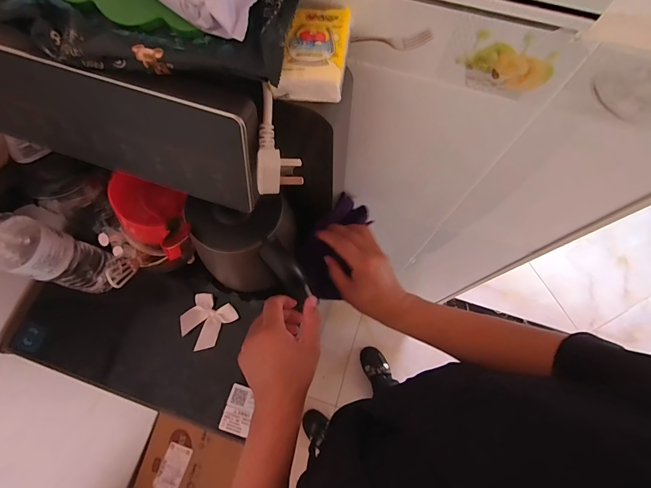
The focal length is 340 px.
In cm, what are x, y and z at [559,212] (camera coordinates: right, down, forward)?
(34.6, -4.6, 51.0)

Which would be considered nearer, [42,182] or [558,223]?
[42,182]

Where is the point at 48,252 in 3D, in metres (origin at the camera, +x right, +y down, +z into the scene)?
(-0.318, 0.010, 0.396)

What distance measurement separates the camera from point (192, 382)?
482 mm

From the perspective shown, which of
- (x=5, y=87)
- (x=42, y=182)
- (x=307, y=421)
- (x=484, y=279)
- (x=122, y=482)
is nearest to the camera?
(x=5, y=87)

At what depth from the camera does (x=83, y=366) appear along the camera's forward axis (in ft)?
1.716

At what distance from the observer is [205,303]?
507 millimetres

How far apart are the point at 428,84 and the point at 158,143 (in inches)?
9.71

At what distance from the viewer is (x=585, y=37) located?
0.789ft

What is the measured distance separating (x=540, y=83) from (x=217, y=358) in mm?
492

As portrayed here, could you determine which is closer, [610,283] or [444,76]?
[444,76]

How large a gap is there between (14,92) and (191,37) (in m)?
0.175

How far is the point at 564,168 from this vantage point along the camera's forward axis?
479 millimetres

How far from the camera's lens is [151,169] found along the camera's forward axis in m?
0.315

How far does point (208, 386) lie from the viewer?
0.482 m

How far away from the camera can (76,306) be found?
533 millimetres

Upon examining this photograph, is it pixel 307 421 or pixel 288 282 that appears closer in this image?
pixel 288 282

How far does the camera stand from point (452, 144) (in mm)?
414

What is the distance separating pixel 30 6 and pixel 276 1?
166 millimetres

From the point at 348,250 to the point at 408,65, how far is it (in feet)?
0.698

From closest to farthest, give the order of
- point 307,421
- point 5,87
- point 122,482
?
1. point 5,87
2. point 122,482
3. point 307,421

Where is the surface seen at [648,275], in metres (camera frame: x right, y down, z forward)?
(1.275, 0.126, 1.361)

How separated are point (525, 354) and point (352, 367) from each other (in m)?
0.998
